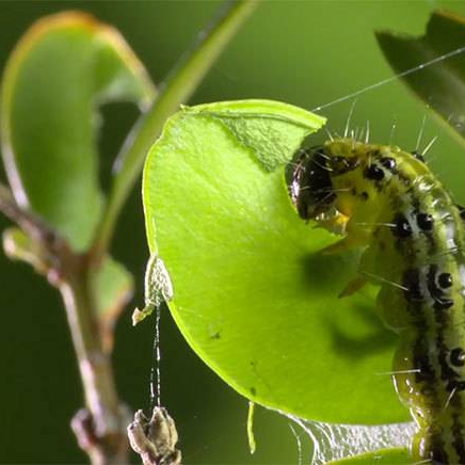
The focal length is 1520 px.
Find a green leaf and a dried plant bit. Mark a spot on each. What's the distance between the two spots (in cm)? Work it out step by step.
Green leaf: at (261, 267), depth ≈ 4.9 cm
Dried plant bit: at (154, 289), depth ≈ 4.7 cm
Offset across the image ≈ 0.3 cm
Depth offset = 4.9 − 4.7 = 0.2 cm
Total distance = √(offset across the image² + depth offset²) = √(0.3² + 0.2²) = 0.4 cm
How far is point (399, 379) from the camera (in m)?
0.050
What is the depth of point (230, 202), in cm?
4.8
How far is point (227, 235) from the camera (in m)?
0.048
